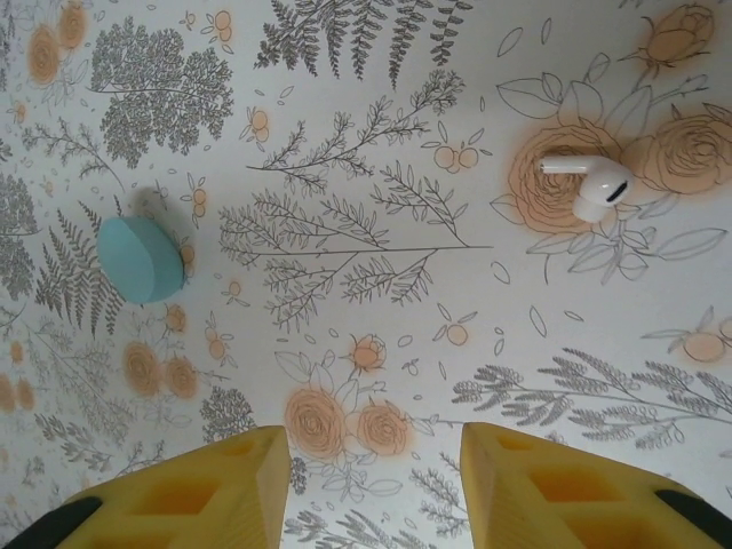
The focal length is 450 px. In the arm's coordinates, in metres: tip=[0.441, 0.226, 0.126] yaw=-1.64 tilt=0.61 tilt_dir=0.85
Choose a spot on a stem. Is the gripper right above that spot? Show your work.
Stem: pixel (589, 182)
Where the gripper would land: (499, 337)
Error right in the image ≈ 0.035 m
Error up in the image ≈ 0.062 m
Image right, in the arm's axes = (cos(yaw), sin(yaw)) = (cos(-1.64), sin(-1.64)) = (-0.069, -0.998)
Image up, in the arm's axes = (-sin(yaw), cos(yaw)) = (0.998, -0.069)
Move = error right × image right + error up × image up = 0.035 × (-0.069, -0.998) + 0.062 × (0.998, -0.069) = (0.059, -0.039) m
Goal = tip + move = (0.441, 0.226) + (0.059, -0.039) = (0.500, 0.187) m
Length of the move = √(0.059² + (-0.039)²) = 0.071 m
Lined up (within 0.02 m)? 0.071 ≥ 0.02, so no
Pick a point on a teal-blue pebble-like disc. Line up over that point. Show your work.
Teal-blue pebble-like disc: pixel (140, 260)
Where the gripper would land: (499, 337)
Error right in the image ≈ -0.198 m
Error up in the image ≈ 0.032 m
Image right, in the arm's axes = (cos(yaw), sin(yaw)) = (cos(-1.64), sin(-1.64)) = (-0.069, -0.998)
Image up, in the arm's axes = (-sin(yaw), cos(yaw)) = (0.998, -0.069)
Move = error right × image right + error up × image up = -0.198 × (-0.069, -0.998) + 0.032 × (0.998, -0.069) = (0.046, 0.195) m
Goal = tip + move = (0.441, 0.226) + (0.046, 0.195) = (0.487, 0.421) m
Length of the move = √(0.046² + 0.195²) = 0.200 m
Lined up before moving (within 0.02 m)? 0.200 ≥ 0.02, so no
